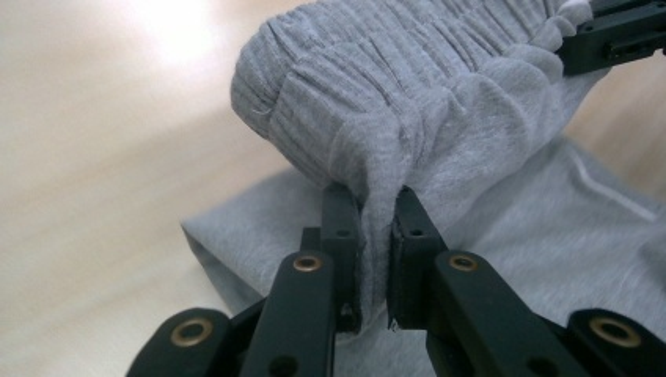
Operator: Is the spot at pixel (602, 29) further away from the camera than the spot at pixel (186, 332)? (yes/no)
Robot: Yes.
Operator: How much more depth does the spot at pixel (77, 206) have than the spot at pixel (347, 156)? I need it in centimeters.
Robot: 7.1 centimeters.
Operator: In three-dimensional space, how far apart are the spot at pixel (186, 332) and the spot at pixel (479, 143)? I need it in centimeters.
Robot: 10.6 centimeters.
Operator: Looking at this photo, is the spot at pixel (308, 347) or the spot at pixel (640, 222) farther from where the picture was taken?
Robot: The spot at pixel (640, 222).
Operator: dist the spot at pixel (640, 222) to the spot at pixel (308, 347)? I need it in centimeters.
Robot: 24.8 centimeters.
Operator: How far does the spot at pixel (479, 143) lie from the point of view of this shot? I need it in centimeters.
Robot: 11.9 centimeters.
